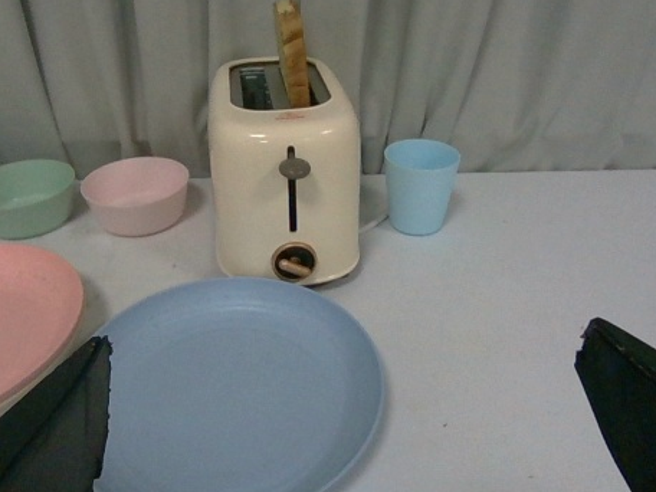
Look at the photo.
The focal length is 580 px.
How far do the fingertips need to slide left or right to match up with the blue plate located at (232,396) (cm)? Answer: left: 4.0 centimeters
How far ahead, along the approach direction, is the blue plate located at (232,396) from the gripper fingers (cm)? Answer: 21.9 centimeters
Work out whether, in its camera frame, the gripper shifts up or down to point straight at the blue plate located at (232,396). Answer: down
